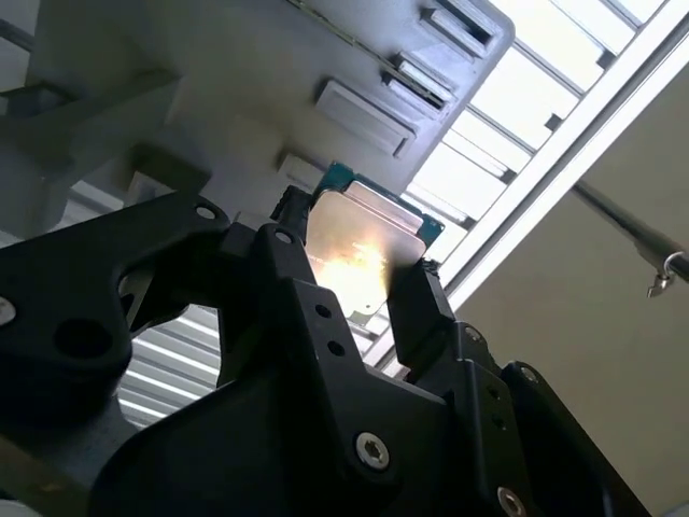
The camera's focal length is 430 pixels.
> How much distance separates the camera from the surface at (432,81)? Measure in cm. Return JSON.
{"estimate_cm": 21.7}
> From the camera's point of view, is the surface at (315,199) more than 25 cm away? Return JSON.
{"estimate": false}
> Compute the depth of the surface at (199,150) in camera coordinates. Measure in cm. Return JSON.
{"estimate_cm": 25.4}
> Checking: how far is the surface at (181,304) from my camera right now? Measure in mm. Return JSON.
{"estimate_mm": 99}
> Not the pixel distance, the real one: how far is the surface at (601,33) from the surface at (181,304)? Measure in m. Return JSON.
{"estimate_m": 0.259}
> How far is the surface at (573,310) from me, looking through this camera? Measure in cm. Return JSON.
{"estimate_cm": 138.2}
